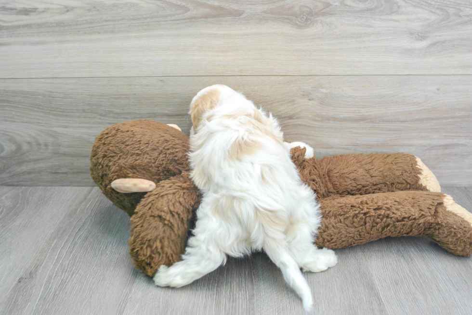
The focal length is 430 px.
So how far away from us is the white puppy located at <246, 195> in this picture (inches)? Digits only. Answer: 18.6
